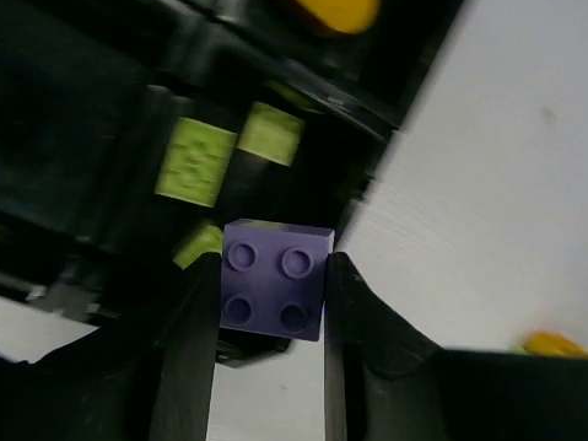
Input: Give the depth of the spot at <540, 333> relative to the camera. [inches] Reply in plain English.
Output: That's 18.0 in.
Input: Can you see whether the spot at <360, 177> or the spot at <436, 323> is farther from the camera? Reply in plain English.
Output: That's the spot at <436, 323>.
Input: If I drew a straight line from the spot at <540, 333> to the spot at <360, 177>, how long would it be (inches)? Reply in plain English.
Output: That's roughly 12.3 in.
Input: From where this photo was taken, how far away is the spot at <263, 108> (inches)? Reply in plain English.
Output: The spot at <263, 108> sits about 11.6 in away.
